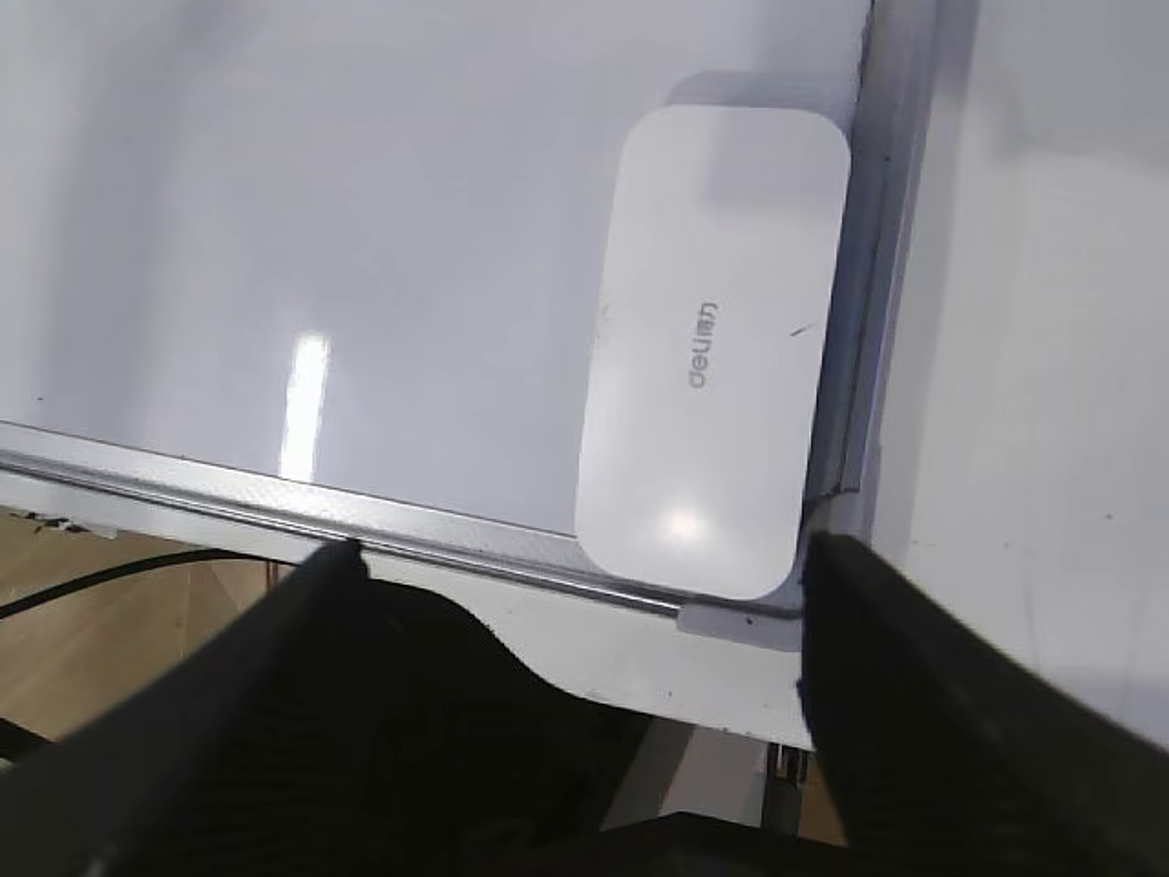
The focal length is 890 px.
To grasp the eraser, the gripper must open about 60 mm.
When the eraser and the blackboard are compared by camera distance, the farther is the blackboard.
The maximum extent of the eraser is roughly 131 mm.
